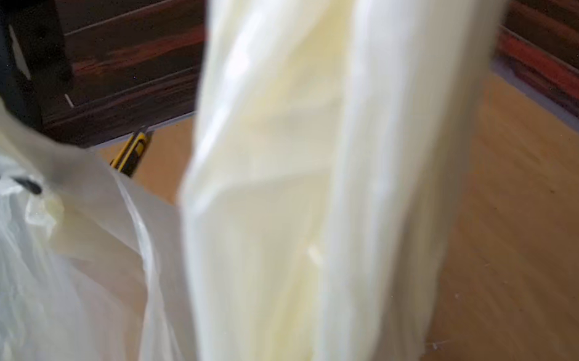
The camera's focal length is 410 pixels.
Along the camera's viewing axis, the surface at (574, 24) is 21 inches out.
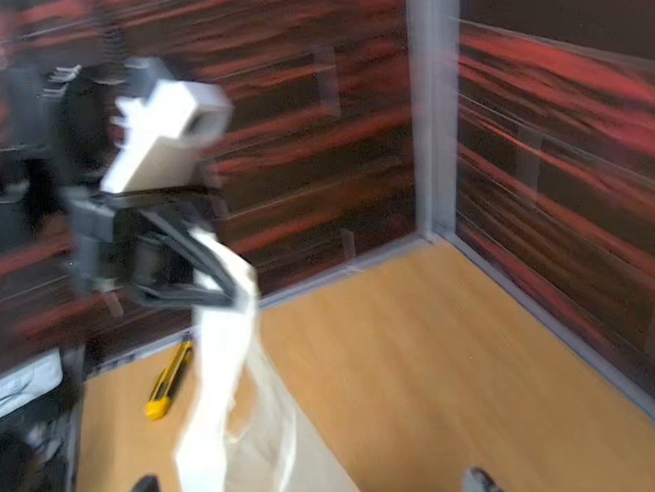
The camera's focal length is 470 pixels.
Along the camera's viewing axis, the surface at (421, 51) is 32 inches out.
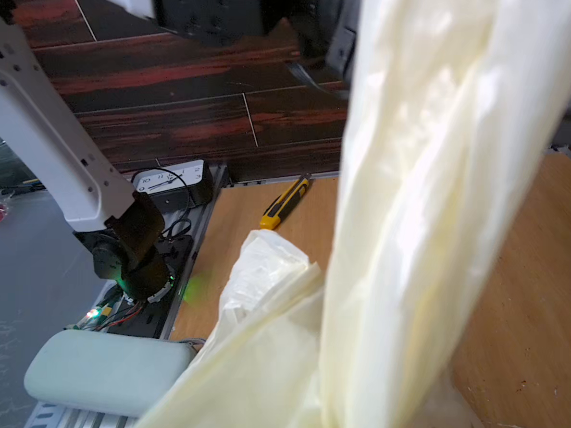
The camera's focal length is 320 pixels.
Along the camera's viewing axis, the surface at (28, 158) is 14 inches out.
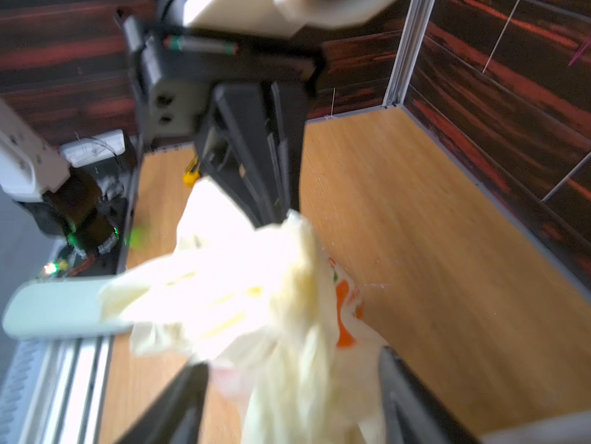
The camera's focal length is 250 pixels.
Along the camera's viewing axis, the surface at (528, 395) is 12 inches out.
